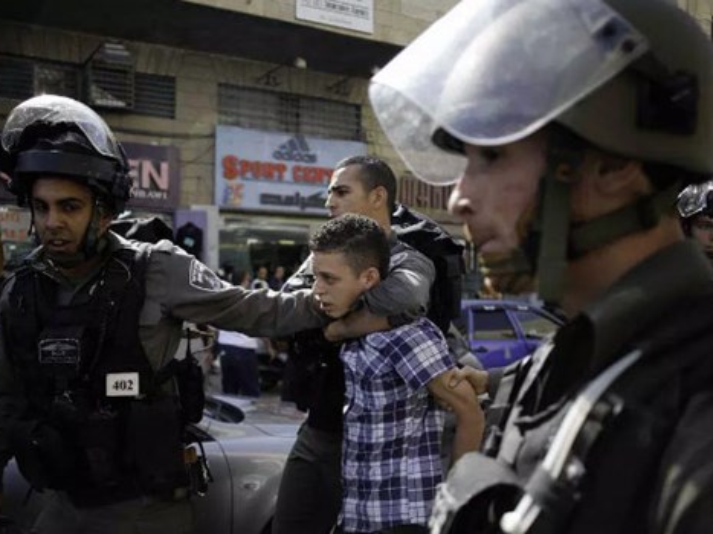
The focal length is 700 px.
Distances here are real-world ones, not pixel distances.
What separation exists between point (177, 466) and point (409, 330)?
793 mm

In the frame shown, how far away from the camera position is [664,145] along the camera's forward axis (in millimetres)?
920

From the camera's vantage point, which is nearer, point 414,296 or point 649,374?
point 649,374

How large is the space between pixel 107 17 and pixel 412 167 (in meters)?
10.6

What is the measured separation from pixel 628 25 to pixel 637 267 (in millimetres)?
310

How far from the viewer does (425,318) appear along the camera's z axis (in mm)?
2188

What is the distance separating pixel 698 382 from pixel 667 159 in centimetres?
33

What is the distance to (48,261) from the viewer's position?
221 cm

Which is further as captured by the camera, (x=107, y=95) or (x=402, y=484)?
(x=107, y=95)

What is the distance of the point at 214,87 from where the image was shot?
12.1m

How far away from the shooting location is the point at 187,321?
2.16 metres

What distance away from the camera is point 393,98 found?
47.3 inches

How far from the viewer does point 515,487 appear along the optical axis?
86 cm

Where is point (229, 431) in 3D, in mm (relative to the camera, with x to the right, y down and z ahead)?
(-585, 757, 3216)

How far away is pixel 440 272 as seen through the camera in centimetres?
251

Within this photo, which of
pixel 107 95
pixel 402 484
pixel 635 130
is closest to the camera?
pixel 635 130

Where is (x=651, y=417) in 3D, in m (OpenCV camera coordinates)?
(0.30, 0.16, 0.73)

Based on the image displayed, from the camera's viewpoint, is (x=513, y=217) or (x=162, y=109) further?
(x=162, y=109)

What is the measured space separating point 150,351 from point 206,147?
10.3 metres

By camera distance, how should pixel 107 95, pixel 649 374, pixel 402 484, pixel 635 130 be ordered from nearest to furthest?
pixel 649 374 < pixel 635 130 < pixel 402 484 < pixel 107 95

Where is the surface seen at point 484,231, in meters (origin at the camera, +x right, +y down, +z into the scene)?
(0.18, -0.05, 1.00)

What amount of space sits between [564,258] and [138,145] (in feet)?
36.4

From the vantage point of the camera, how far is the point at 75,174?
2.05m
